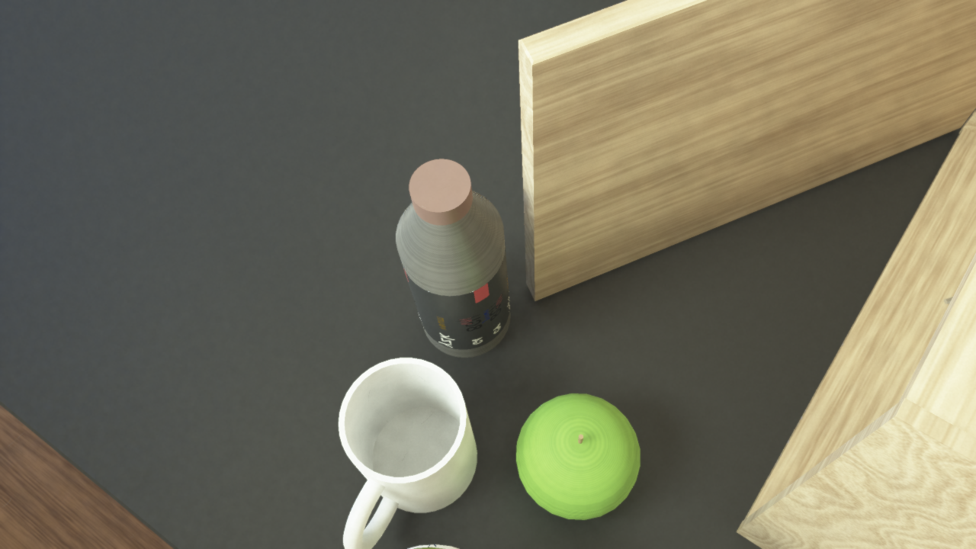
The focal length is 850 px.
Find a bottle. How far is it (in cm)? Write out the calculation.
Pixel: (454, 261)
Opposite edges: (405, 273), (504, 242)
Apparent size = √((504 - 405)² + (273 - 242)²) = 104 px
True size ≈ 5.4 cm
Distance = focal length × true size / apparent size = 850 × 5.4 / 104 = 44.1 cm
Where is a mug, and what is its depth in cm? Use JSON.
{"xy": [404, 441], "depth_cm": 52.3}
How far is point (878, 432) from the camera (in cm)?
28.9
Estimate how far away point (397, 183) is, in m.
0.607
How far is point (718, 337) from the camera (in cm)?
54.5
